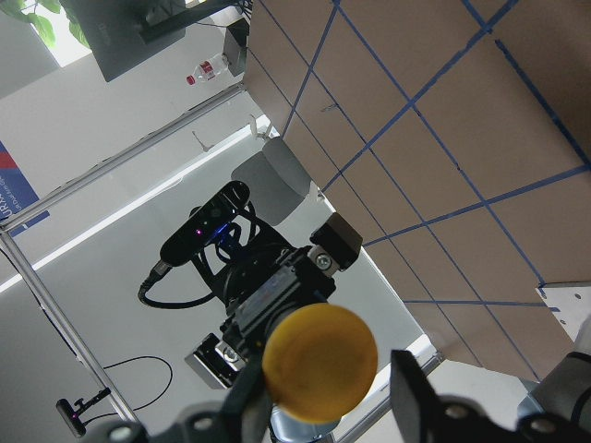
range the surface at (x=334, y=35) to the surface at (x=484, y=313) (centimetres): 76
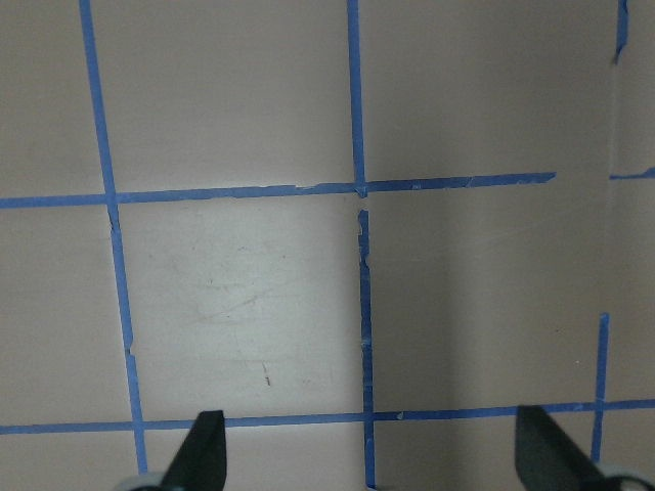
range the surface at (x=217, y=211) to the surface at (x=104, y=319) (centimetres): 16
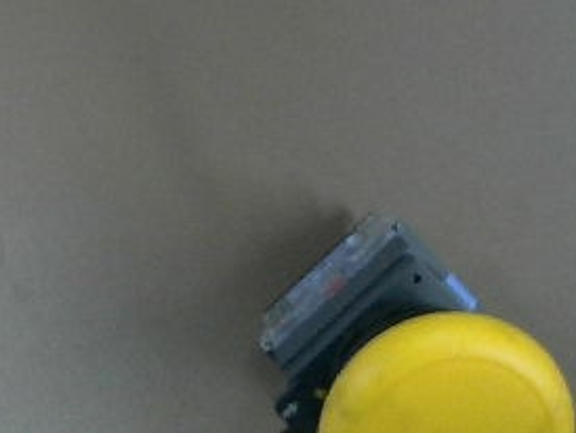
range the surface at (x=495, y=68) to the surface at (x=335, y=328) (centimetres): 7
